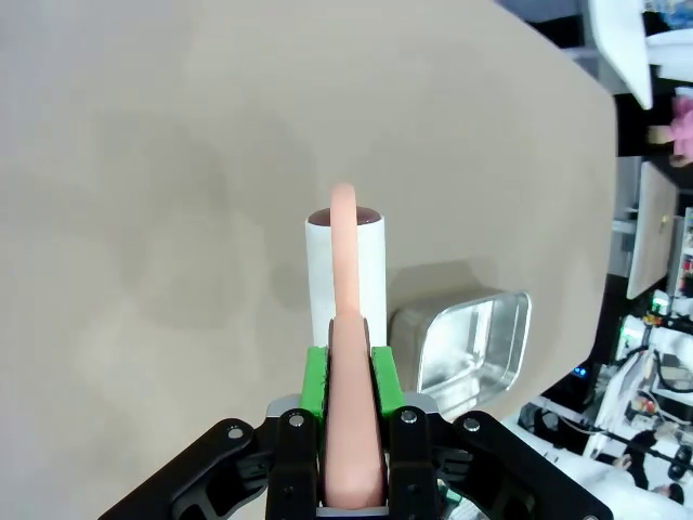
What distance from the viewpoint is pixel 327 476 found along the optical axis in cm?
9.7

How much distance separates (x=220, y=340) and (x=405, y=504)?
22.5 centimetres

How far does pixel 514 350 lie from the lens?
1.438ft

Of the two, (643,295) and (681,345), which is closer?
(681,345)

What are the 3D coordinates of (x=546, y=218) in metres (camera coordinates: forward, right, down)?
(0.524, 0.294, -0.070)

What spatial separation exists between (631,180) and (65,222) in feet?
7.904

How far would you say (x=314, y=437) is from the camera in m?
0.101

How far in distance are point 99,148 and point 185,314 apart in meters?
0.126

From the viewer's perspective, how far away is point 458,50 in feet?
1.197

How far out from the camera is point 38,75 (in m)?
0.169

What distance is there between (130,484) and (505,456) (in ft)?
0.942

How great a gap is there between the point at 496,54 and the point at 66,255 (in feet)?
1.563

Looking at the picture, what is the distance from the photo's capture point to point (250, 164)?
26.6 cm

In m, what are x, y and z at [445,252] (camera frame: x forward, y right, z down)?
(0.400, 0.104, -0.014)

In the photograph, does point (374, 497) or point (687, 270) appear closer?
point (374, 497)

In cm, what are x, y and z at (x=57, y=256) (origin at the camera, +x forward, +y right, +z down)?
(19.9, -17.9, -0.6)

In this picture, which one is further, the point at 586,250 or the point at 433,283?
the point at 586,250

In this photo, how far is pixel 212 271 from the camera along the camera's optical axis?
0.263 m

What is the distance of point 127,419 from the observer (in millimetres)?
239

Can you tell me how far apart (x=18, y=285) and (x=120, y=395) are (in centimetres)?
10.4

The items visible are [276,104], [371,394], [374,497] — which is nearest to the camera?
[374,497]

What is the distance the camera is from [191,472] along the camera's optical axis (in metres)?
0.083

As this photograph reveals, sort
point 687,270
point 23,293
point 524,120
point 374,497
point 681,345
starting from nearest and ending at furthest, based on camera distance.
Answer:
point 374,497 < point 23,293 < point 524,120 < point 681,345 < point 687,270
